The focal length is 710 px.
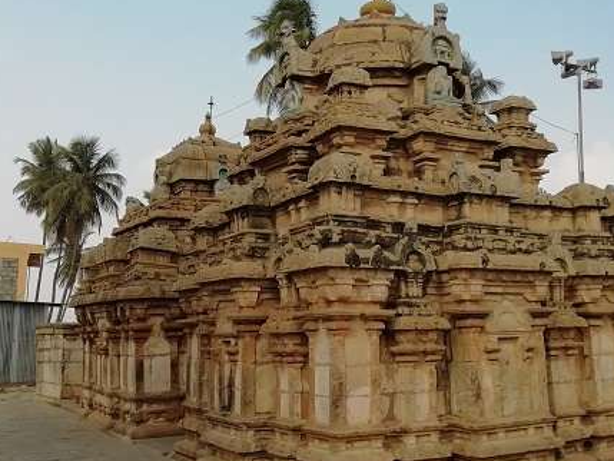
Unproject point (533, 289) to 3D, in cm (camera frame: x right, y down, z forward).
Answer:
(322, 84, 1004)

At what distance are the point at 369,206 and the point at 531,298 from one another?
2.65 metres

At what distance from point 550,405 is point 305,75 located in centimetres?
706

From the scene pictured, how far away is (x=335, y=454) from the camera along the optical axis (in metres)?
8.56

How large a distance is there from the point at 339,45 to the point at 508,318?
249 inches

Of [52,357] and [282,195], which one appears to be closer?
[282,195]

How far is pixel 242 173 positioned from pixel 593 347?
7000 millimetres

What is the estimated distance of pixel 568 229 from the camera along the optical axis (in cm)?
1204

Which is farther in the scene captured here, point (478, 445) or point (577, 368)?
point (577, 368)

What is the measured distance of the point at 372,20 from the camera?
13497 mm

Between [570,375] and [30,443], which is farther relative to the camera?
[30,443]

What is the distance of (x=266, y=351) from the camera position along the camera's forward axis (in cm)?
1029

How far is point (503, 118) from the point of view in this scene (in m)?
13.3

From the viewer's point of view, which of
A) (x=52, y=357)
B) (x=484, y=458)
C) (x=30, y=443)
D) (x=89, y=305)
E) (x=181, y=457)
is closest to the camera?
(x=484, y=458)

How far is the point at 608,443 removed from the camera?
10961mm

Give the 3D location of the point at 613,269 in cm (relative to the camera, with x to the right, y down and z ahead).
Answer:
(499, 64, 1145)

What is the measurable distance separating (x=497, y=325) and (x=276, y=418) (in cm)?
331

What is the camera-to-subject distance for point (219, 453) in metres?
10.7

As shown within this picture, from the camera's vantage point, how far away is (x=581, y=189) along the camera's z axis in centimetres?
1211

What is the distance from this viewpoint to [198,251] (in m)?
14.3

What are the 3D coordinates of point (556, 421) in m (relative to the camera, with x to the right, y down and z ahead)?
(3.53, 2.71, 10.00)

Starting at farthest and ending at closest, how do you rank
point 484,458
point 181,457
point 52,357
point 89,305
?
point 52,357 → point 89,305 → point 181,457 → point 484,458

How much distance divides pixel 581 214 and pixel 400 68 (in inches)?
160
